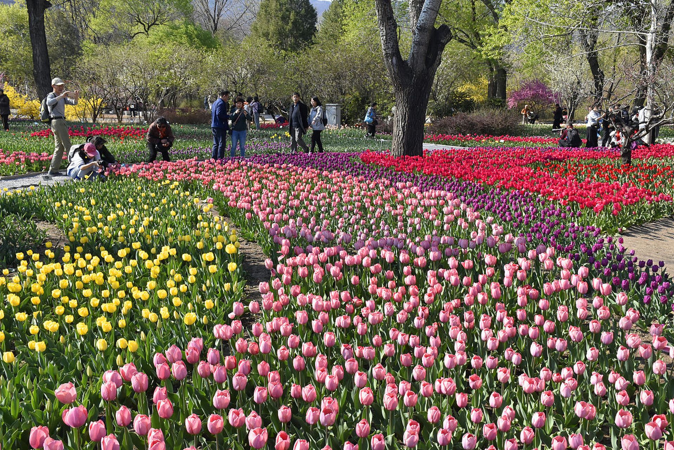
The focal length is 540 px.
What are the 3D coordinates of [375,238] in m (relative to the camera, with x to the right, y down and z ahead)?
(0.35, 0.12, 4.95)

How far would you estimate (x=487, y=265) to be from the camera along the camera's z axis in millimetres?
4281

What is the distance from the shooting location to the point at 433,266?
433 cm

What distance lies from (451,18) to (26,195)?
30.9 meters

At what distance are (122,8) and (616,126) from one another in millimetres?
45835

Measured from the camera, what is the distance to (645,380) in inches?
103

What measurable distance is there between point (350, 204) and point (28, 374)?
4.06m

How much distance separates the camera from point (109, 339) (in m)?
3.04

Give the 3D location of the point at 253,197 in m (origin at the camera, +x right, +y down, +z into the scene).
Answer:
(-0.99, -0.32, 6.43)

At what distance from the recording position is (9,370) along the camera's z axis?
8.94 feet

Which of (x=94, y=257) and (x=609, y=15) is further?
(x=609, y=15)

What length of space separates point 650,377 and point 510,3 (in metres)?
32.6

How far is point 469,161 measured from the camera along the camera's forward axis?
1008 cm

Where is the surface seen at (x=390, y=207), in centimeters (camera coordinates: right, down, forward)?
(61, -20, 617)

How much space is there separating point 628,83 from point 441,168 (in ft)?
67.2

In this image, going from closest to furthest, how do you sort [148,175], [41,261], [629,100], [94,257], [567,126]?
[94,257] → [41,261] → [148,175] → [567,126] → [629,100]

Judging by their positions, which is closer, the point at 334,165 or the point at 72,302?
the point at 72,302

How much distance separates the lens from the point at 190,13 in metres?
48.9

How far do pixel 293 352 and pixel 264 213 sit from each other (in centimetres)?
269

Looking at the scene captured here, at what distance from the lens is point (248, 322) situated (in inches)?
149

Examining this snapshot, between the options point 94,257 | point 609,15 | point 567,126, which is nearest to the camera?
point 94,257

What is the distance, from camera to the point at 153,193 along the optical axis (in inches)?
266

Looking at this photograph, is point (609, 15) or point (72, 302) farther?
point (609, 15)
